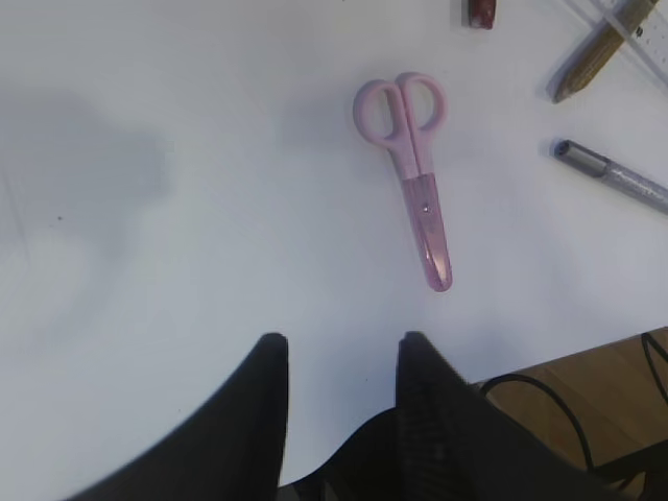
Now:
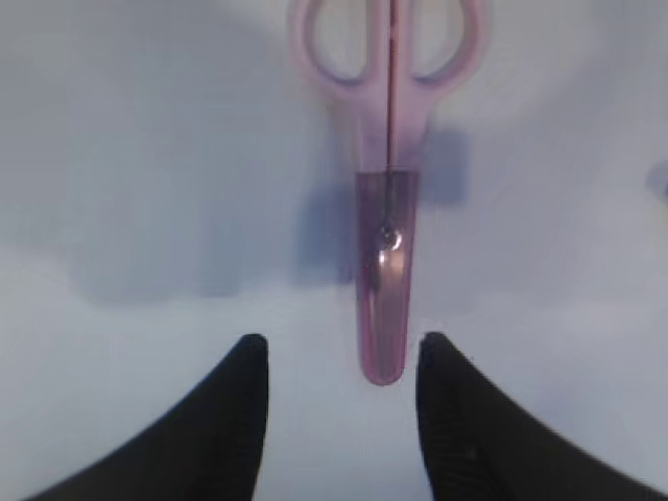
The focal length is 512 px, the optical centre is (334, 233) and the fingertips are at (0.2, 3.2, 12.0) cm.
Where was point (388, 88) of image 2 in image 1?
[410, 135]
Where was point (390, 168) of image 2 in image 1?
[420, 173]
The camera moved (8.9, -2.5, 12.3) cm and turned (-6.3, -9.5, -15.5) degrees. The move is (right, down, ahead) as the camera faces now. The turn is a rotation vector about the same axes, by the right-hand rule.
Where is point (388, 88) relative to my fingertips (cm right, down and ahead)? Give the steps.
Match in image 1: (410, 135)
Lens distortion: small
Corrected for the turn = (410, 135) rotated by (6.3, 9.5, 15.5) degrees = (536, 108)
Parallax in x = 536 - 388 = 148 px
Pixels from centre = 536 - 334 = 202 px
Depth = (focal length * move right - pixels from centre * move ahead) / parallax = (512 * 8.9 - 202 * 12.3) / 148 = (4556.8 - 2484.6) / 148 = 2072.2 / 148 = 14.0 cm
Right of the camera = (x - centre x) * depth / focal length = (388 - 334) * 14.0 / 512 = 1.5 cm
Down from the camera = (y - centre y) * depth / focal length = (88 - 233) * 14.0 / 512 = -4.0 cm
From the fingertips = (right, down, depth) - fingertips = (1.5, -4.0, 14.0) - (0.2, 3.2, 12.0) = (1.3, -7.2, 2.0) cm
If I closed now, would that point be between the fingertips? no
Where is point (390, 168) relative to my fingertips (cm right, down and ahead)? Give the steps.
Match in image 1: (420, 173)
Lens distortion: small
Corrected for the turn = (420, 173) rotated by (6.3, 9.5, 15.5) degrees = (534, 150)
Parallax in x = 534 - 390 = 144 px
Pixels from centre = 534 - 334 = 200 px
Depth = (focal length * move right - pixels from centre * move ahead) / parallax = (512 * 8.9 - 200 * 12.3) / 144 = (4556.8 - 2460) / 144 = 2096.8 / 144 = 14.6 cm
Right of the camera = (x - centre x) * depth / focal length = (390 - 334) * 14.6 / 512 = 1.6 cm
Down from the camera = (y - centre y) * depth / focal length = (168 - 233) * 14.6 / 512 = -1.9 cm
From the fingertips = (right, down, depth) - fingertips = (1.6, -1.9, 14.6) - (0.2, 3.2, 12.0) = (1.4, -5.1, 2.6) cm
If I closed now, would that point be between the fingertips? no
